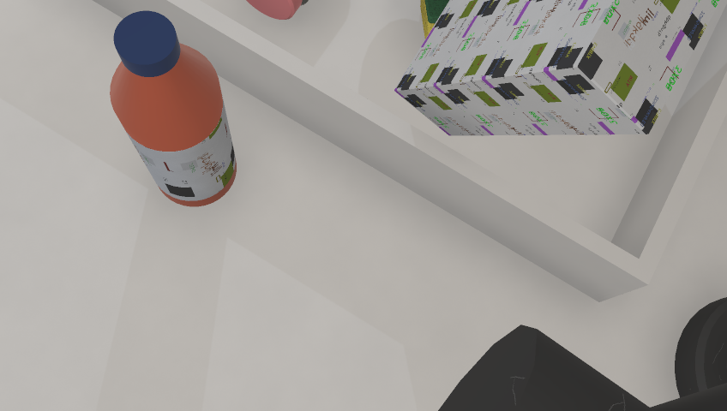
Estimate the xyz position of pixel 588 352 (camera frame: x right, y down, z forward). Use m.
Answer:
(0.167, 0.109, 0.507)

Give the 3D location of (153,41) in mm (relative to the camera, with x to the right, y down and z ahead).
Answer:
(-103, -81, 336)

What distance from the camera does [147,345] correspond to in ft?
1.56

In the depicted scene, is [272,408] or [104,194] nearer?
[272,408]

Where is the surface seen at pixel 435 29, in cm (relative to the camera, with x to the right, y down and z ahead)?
(5.1, -12.4, 48.3)

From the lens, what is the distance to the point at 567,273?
1.656 ft

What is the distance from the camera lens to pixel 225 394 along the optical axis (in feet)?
1.55

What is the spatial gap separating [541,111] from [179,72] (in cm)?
19.7

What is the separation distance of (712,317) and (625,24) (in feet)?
0.87

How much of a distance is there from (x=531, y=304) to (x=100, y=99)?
36.3 cm

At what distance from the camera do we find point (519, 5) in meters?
0.40

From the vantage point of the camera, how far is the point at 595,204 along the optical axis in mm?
539

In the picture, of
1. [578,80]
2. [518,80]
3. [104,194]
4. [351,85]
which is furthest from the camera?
[351,85]

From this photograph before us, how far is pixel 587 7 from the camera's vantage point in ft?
1.11

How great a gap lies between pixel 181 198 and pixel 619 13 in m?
0.31

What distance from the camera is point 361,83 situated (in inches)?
21.58

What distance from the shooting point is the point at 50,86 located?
524 millimetres

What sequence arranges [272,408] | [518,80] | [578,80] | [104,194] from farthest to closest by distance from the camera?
[104,194]
[272,408]
[518,80]
[578,80]

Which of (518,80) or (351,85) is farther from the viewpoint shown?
(351,85)

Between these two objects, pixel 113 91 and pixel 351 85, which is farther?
pixel 351 85

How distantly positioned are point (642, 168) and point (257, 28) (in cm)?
33.1

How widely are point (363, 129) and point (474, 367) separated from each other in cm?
27.7

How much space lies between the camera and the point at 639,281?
45.1 cm
